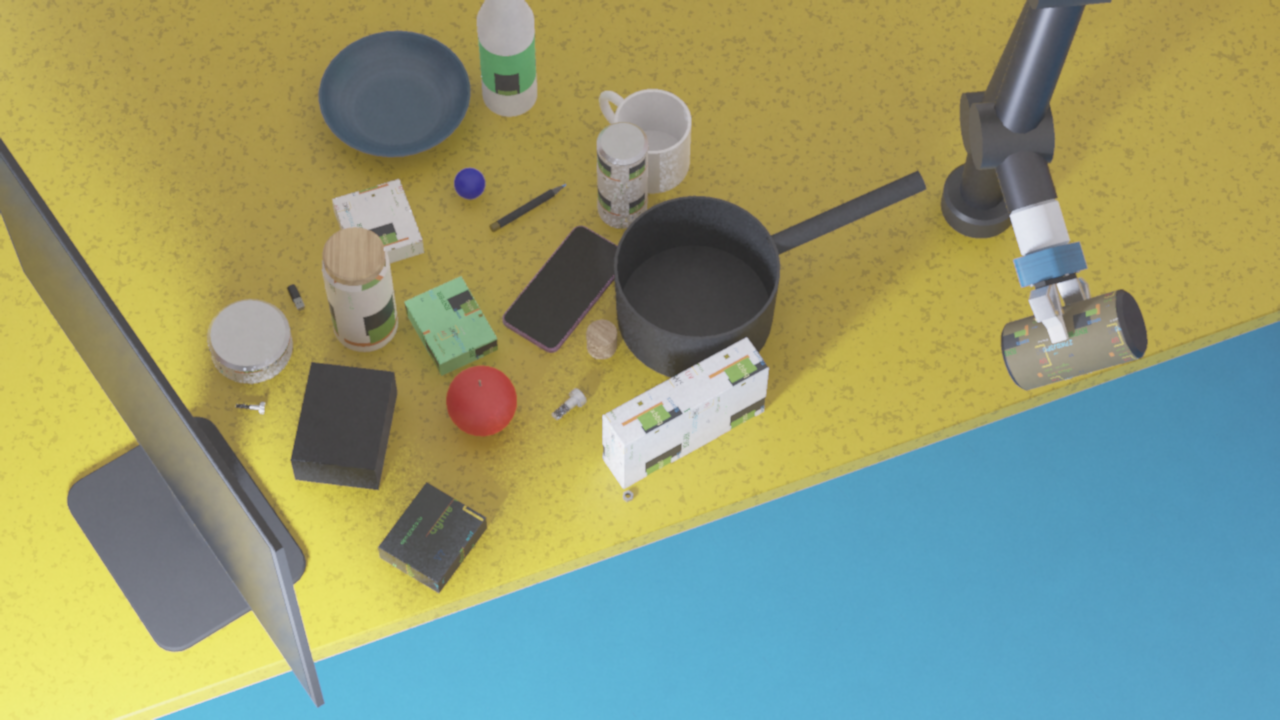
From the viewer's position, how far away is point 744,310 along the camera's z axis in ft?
9.18

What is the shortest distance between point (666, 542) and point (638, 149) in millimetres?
773

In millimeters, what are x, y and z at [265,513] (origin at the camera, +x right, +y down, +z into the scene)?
(-376, 154, 2675)

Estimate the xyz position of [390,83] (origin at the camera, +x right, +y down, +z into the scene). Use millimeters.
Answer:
(-275, -304, 2931)

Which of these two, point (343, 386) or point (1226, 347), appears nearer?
point (343, 386)

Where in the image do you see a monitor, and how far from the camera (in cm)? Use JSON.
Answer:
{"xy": [131, 489], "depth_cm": 268.7}

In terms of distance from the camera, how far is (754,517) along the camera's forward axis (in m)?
3.38

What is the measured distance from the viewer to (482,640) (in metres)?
3.30

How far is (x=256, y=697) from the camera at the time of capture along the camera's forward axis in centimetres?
326.4

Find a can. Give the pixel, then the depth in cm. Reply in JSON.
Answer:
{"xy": [622, 173], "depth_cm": 274.8}

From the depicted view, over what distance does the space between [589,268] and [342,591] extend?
17.35 inches

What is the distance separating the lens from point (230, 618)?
2.62 meters

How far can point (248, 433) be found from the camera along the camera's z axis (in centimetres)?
272.9

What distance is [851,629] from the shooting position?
331.3 cm

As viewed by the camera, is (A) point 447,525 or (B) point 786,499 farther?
(B) point 786,499

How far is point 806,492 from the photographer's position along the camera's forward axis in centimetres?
340.2

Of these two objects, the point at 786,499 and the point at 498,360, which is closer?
the point at 498,360

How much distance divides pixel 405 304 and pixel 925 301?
547 mm

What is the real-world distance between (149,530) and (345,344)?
0.924 feet
